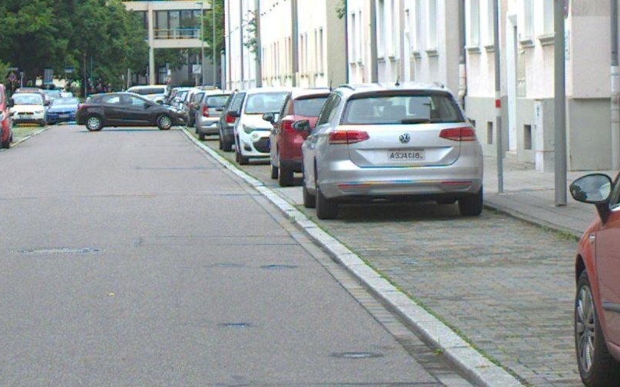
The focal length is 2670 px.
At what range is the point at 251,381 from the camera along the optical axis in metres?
13.8

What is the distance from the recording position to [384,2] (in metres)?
74.7

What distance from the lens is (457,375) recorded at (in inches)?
557

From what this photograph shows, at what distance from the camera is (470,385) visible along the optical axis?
45.2 ft

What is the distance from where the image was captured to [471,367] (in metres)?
14.5

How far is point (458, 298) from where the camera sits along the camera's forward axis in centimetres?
1861

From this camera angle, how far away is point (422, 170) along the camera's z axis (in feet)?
92.4

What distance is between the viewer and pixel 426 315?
17.5 metres

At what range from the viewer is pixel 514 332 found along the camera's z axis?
16.1 meters
